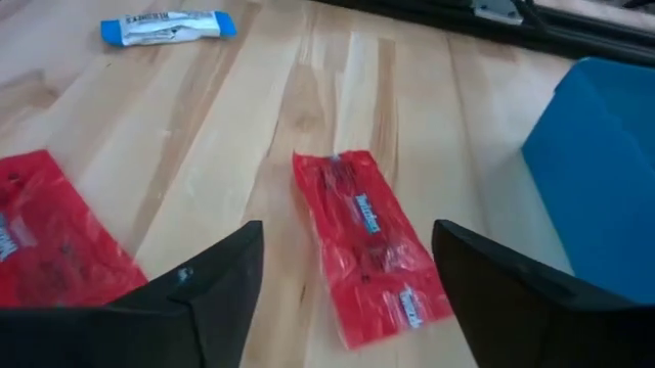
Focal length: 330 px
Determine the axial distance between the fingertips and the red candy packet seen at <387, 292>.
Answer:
0.039 m
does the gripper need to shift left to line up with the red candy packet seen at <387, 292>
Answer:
no
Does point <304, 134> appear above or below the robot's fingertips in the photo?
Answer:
above
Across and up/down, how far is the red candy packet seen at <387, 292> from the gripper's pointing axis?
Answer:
right 0.019 m, down 0.052 m
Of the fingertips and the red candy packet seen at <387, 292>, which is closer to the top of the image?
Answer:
the fingertips
